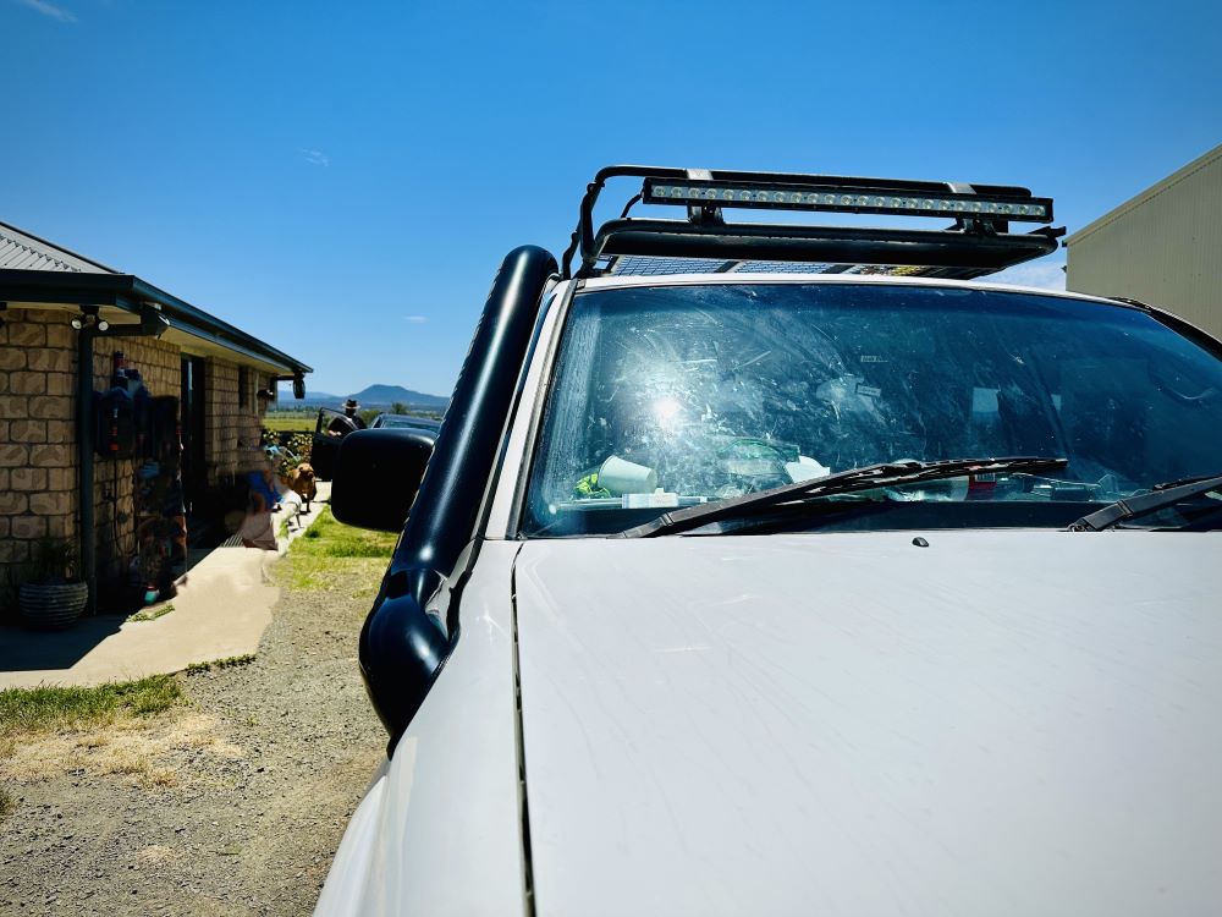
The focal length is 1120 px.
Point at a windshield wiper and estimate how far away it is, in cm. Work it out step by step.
Pixel: (835, 489)
Opposite edges: (611, 537), (1066, 460)
Size in the image = √((1066 - 611)² + (537 - 460)²) = 461 px
True size ≈ 78.0 cm
Depth = focal length · true size / size in the image = 1120 · 78.0 / 461 = 189.5 cm
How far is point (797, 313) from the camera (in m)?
2.282
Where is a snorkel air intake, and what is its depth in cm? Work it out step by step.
Pixel: (449, 499)
Opposite edges: (390, 752), (529, 246)
Size in the image = √((529 - 390)² + (752 - 246)²) = 525 px
True size ≈ 83.0 cm
Depth = focal length · true size / size in the image = 1120 · 83.0 / 525 = 177.1 cm
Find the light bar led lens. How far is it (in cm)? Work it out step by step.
Pixel: (843, 201)
Opposite edges: (645, 190), (1049, 212)
Size in the image = √((1049 - 645)² + (212 - 190)²) = 405 px
True size ≈ 93.5 cm
Depth = focal length · true size / size in the image = 1120 · 93.5 / 405 = 258.6 cm
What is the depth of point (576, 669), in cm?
142.5
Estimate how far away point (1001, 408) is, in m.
2.208
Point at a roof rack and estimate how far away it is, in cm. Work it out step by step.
Pixel: (812, 242)
Opposite edges: (577, 224), (1061, 231)
Size in the image = √((1061 - 577)² + (231 - 224)²) = 484 px
True size ≈ 116.2 cm
Depth = focal length · true size / size in the image = 1120 · 116.2 / 484 = 268.9 cm
